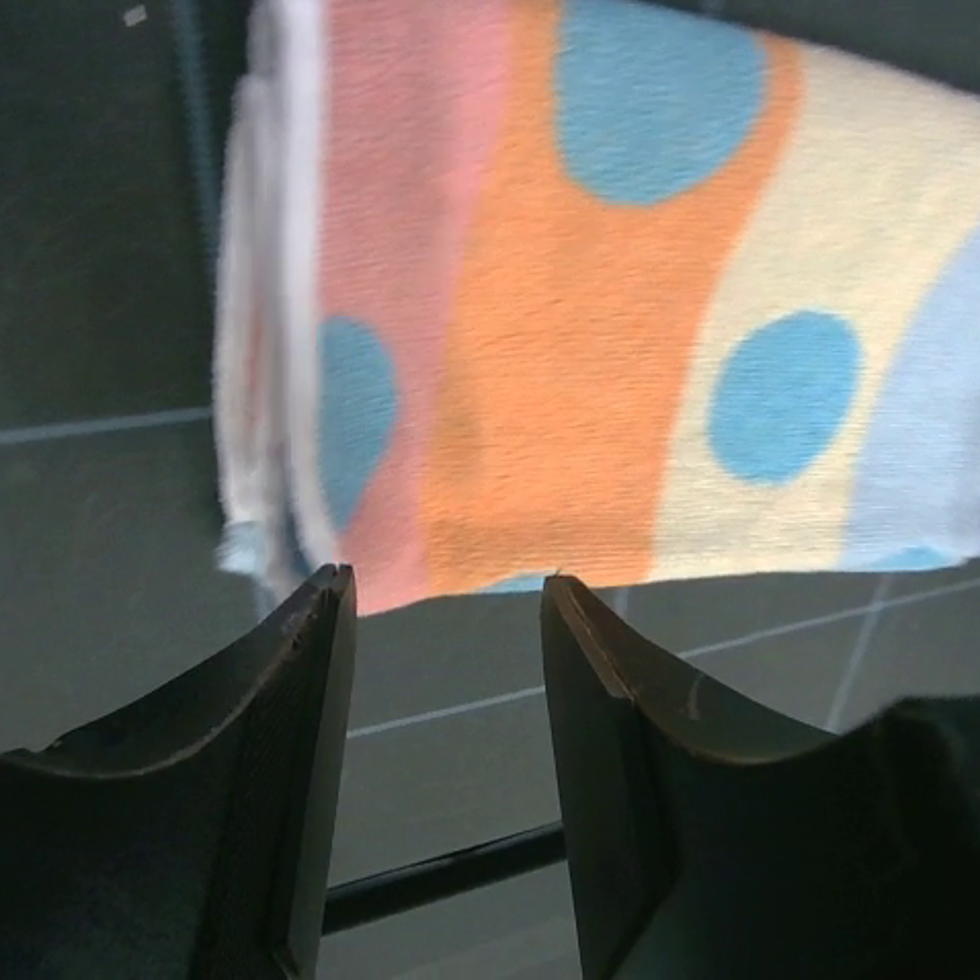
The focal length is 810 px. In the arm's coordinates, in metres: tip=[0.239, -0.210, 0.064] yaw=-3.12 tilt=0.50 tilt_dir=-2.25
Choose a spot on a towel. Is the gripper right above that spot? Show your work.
Towel: at (611, 292)
Spot straight below the gripper: (396, 505)
Error right in the picture ≈ 0.048 m
Error up in the picture ≈ 0.043 m
Picture right, in the arm's axes = (cos(yaw), sin(yaw)) = (cos(-3.12), sin(-3.12)) = (-1.000, -0.022)
Picture up, in the arm's axes = (-sin(yaw), cos(yaw)) = (0.022, -1.000)
Move = error right × picture right + error up × picture up = 0.048 × (-1.000, -0.022) + 0.043 × (0.022, -1.000) = (-0.047, -0.044) m
New position = tip + move = (0.239, -0.210) + (-0.047, -0.044) = (0.192, -0.254) m
Distance to move = √((-0.047)² + (-0.044)²) = 0.064 m
Lined up (within 0.02 m)? 0.064 ≥ 0.02, so no
